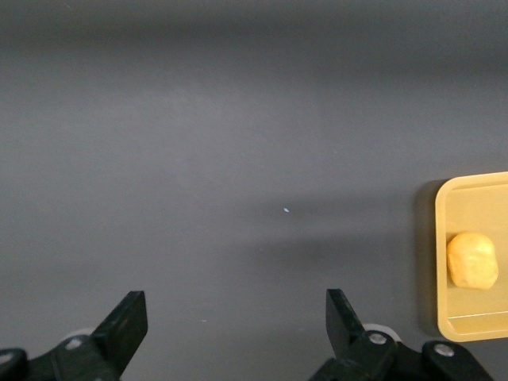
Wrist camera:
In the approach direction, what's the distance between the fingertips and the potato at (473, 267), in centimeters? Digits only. 27.0
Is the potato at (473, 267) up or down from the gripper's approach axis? down
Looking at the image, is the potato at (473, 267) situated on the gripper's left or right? right
